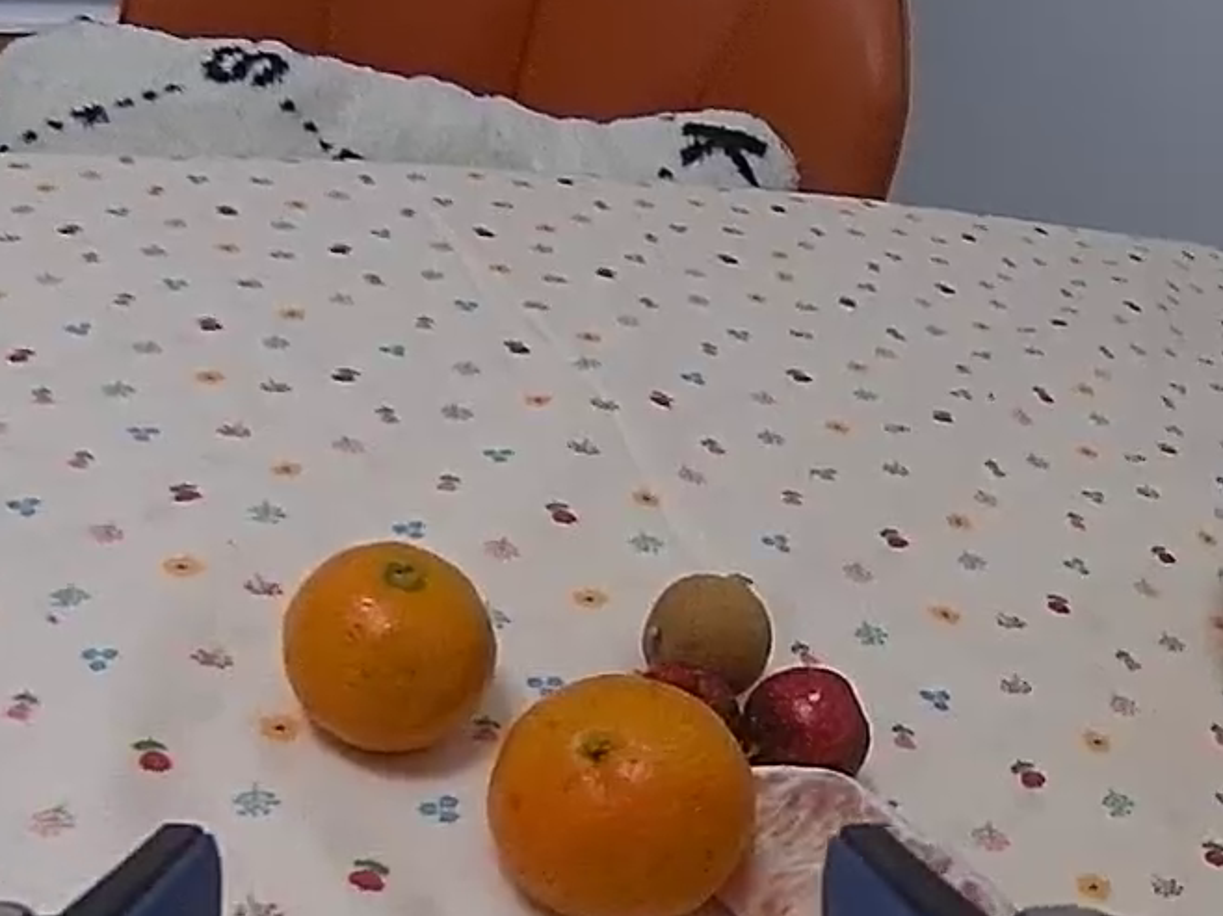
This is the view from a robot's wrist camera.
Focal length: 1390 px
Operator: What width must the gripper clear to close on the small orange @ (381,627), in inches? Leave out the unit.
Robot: 1.5
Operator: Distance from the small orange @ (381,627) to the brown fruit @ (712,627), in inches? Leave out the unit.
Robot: 2.7
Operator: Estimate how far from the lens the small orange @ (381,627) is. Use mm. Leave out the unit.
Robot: 239
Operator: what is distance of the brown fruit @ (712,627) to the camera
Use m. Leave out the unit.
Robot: 0.267
